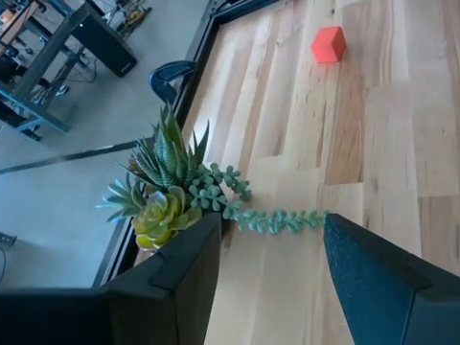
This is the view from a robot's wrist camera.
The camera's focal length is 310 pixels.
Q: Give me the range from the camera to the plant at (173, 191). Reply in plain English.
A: The estimated depth of the plant at (173, 191) from the camera is 0.299 m.
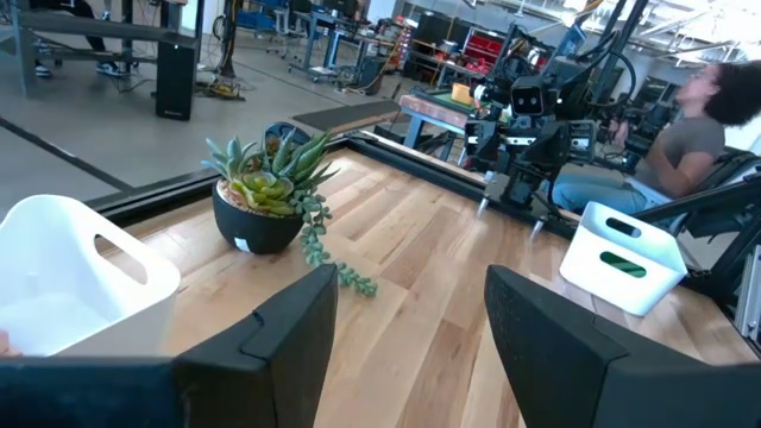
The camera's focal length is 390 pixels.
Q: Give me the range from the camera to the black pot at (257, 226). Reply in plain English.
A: The estimated depth of the black pot at (257, 226) from the camera is 0.376 m.
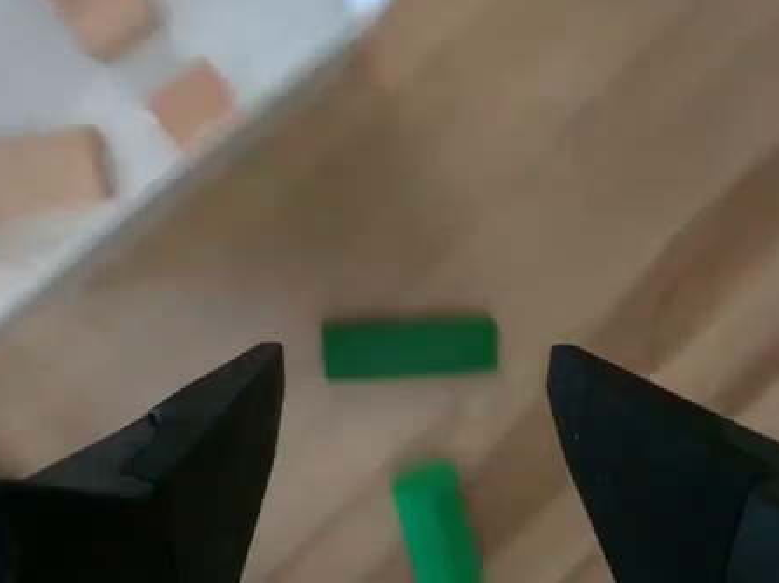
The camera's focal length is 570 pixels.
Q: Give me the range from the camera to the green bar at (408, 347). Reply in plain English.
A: The estimated depth of the green bar at (408, 347) from the camera is 0.238 m.
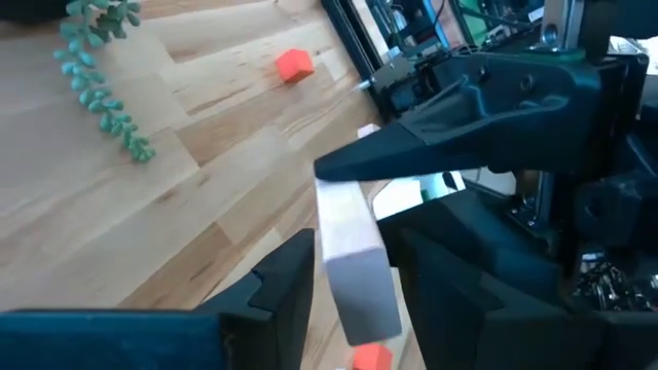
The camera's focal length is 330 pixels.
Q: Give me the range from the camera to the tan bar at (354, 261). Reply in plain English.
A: The estimated depth of the tan bar at (354, 261) from the camera is 0.082 m.
